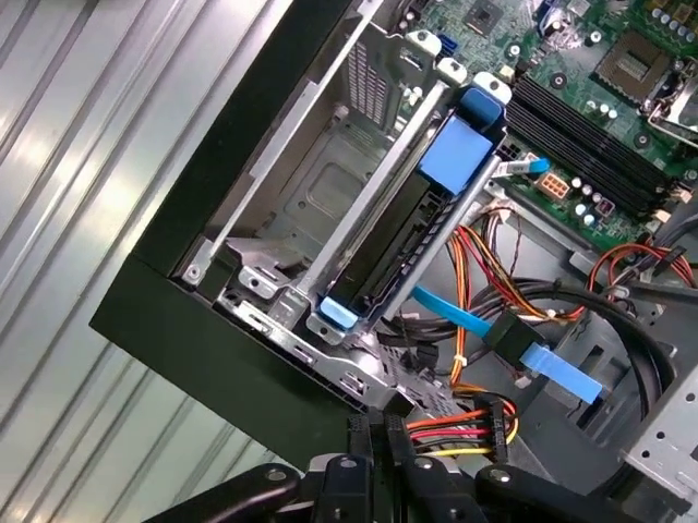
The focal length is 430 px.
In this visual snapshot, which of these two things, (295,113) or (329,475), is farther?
(295,113)

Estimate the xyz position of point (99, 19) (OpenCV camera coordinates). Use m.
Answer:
(-0.196, -0.195, 0.335)

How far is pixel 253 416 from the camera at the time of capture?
0.174 metres

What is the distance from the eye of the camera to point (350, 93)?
28.6 centimetres

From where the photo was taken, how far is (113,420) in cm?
35.8

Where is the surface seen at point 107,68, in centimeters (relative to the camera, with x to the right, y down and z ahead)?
(-19.2, -15.8, 33.8)

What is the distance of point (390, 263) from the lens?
0.188 metres

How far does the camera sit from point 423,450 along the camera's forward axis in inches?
6.41

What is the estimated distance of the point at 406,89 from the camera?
221mm

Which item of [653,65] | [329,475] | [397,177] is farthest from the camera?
[653,65]

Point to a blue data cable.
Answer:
[514,343]

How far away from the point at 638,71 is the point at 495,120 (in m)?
0.216

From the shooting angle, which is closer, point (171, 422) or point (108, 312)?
point (108, 312)

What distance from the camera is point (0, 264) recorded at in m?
0.351

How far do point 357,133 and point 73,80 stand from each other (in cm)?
23.0

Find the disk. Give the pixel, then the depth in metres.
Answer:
(387,256), 0.187 metres

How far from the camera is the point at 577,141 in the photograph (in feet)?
1.018

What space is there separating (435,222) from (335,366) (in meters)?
0.075

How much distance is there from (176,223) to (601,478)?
24.8 centimetres

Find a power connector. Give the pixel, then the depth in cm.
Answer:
(500, 417), 16.5 cm
